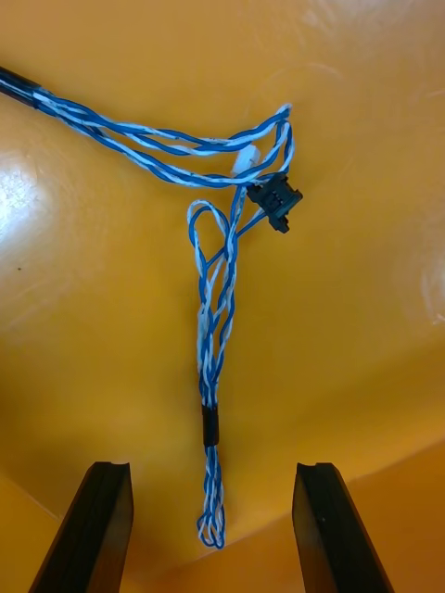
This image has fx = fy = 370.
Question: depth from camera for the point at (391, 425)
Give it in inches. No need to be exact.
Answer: 6 inches.

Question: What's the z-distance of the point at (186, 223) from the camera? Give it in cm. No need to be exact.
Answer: 10 centimeters.

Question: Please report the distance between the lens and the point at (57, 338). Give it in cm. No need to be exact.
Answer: 12 centimeters.

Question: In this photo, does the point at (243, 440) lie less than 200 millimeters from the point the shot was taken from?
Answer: Yes.

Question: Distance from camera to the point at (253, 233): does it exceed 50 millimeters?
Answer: Yes.

